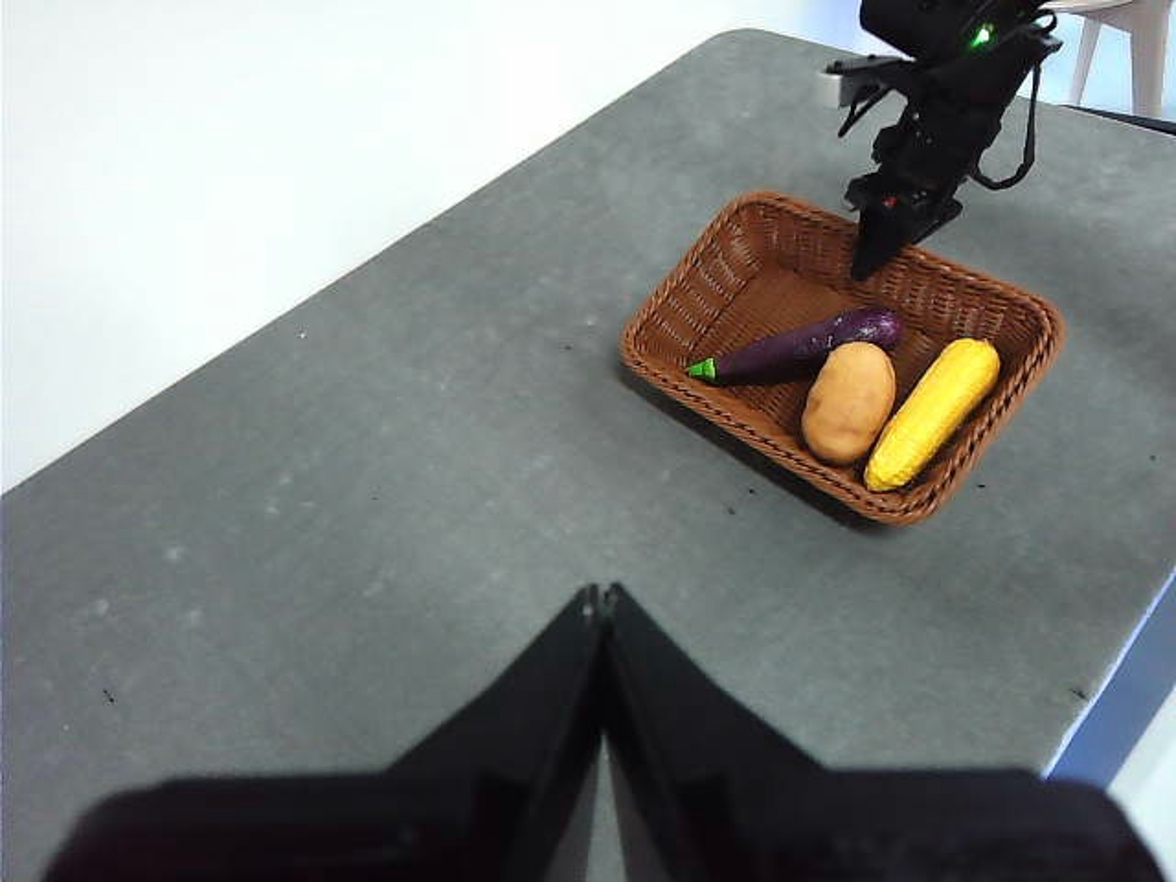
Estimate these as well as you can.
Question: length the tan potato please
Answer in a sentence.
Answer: Measured end to end, the tan potato is approximately 9.4 cm.

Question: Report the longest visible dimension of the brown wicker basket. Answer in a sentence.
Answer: Physically, the brown wicker basket is about 28.5 cm in length.

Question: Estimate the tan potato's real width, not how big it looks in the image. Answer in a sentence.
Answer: The true width of the tan potato is 5.5 cm.

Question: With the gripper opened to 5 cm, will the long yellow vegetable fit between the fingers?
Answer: Yes.

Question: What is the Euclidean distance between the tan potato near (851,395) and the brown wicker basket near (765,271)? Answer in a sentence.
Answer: The distance of the tan potato near (851,395) from the brown wicker basket near (765,271) is about 21.6 cm.

